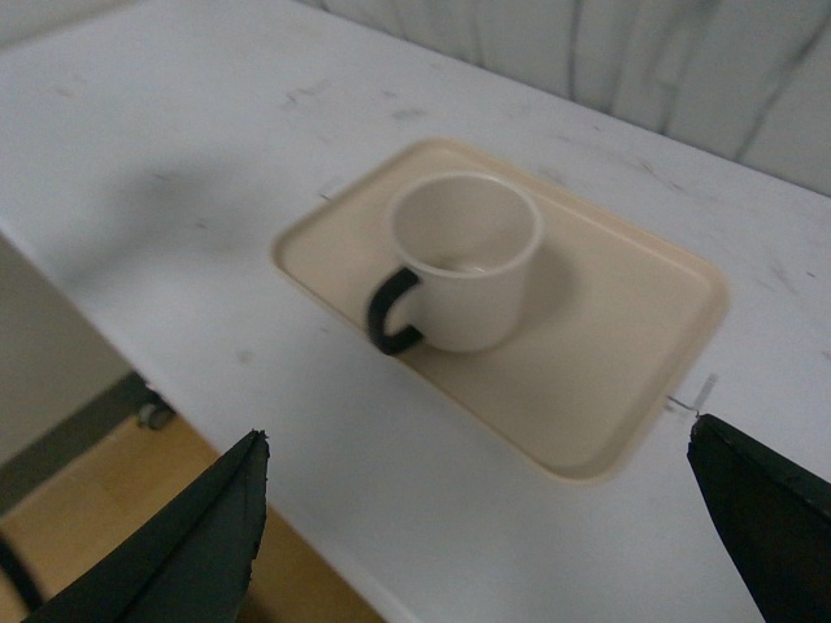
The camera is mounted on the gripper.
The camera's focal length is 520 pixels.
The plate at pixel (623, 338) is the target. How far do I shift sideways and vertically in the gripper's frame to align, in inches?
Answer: It's 5.5 inches to the right and 5.0 inches down in the gripper's frame.
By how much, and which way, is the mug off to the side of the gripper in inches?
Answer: Looks like 1.2 inches to the right.
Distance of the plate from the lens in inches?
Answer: The plate sits about 14.4 inches away.
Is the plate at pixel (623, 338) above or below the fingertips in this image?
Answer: The plate at pixel (623, 338) appears above the fingertips in the image.
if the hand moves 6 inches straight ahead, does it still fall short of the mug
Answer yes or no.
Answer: Yes.
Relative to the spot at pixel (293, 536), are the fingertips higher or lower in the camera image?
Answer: In the camera image, the fingertips appear higher than the spot at pixel (293, 536).
